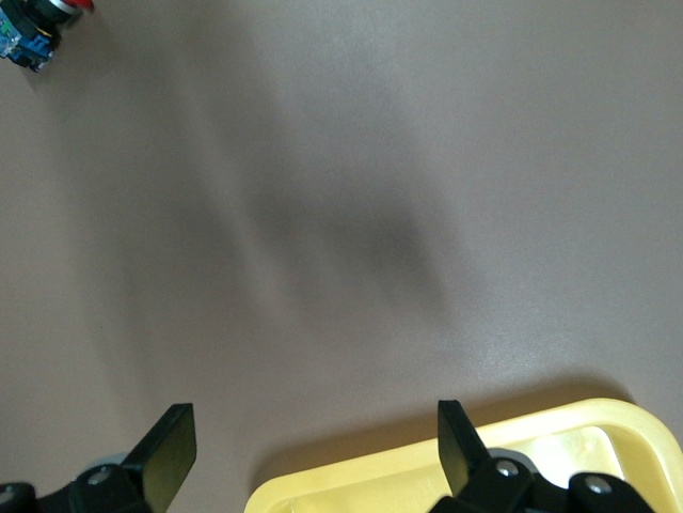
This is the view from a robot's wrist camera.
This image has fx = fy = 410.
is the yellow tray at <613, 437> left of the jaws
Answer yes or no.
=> No.
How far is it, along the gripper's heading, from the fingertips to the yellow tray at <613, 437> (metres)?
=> 0.073
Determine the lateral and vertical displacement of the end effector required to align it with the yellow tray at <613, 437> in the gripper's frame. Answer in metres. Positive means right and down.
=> (0.172, 0.056)
